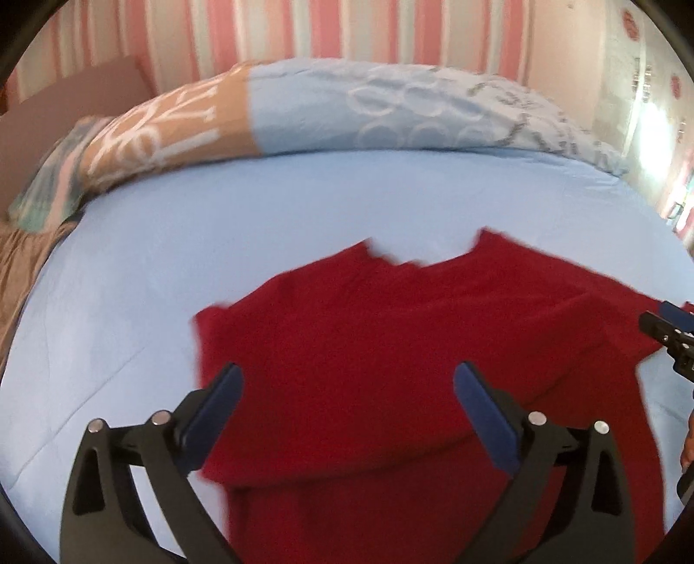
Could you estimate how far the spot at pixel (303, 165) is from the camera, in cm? Roughly 44.1 cm.
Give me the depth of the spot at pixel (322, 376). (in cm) Roughly 18.1 cm.
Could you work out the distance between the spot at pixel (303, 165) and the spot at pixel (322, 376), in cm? Roughly 38.5 cm.
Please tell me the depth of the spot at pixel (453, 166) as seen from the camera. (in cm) Roughly 43.5 cm.
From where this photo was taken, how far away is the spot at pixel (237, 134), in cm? Roughly 43.1 cm.
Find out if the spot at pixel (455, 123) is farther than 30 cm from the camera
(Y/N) Y.
